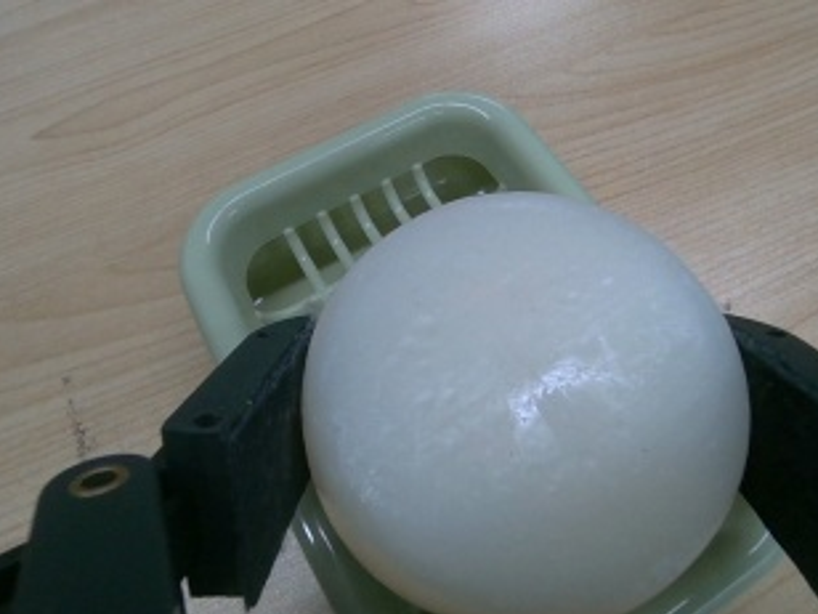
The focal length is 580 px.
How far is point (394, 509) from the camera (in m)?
0.069
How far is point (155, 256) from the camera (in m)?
0.157
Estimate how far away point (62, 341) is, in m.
0.148
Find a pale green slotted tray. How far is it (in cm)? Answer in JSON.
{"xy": [288, 227], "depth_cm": 13.4}
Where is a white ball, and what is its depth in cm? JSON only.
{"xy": [527, 392], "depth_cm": 6.9}
